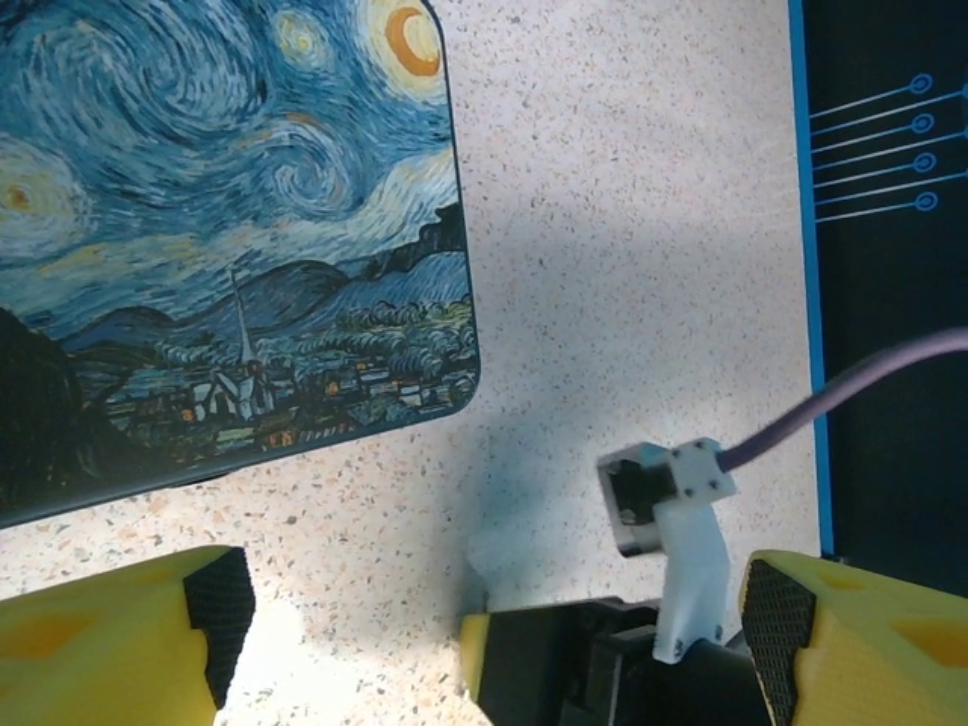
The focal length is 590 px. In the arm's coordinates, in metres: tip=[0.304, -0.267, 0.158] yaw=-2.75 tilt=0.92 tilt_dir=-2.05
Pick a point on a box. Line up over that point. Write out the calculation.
Box: at (227, 227)
Spot straight below the gripper: (191, 483)
Offset right in the picture: about -0.018 m (measured parallel to the ground, though from here the point appears right of the landing spot)
Offset up in the picture: about 0.068 m
Picture right, in the arm's axes = (cos(yaw), sin(yaw)) = (cos(-2.75), sin(-2.75)) = (-0.924, -0.382)
Picture up, in the arm's axes = (-sin(yaw), cos(yaw)) = (0.382, -0.924)
Move = offset right * picture right + offset up * picture up = -0.018 * (-0.924, -0.382) + 0.068 * (0.382, -0.924) = (0.043, -0.056) m
Target = tip + move = (0.304, -0.267) + (0.043, -0.056) = (0.347, -0.323) m
Length of the move = sqrt(0.043^2 + (-0.056)^2) = 0.071 m
Lined up already (within 0.02 m)? 0.071 >= 0.02, so no
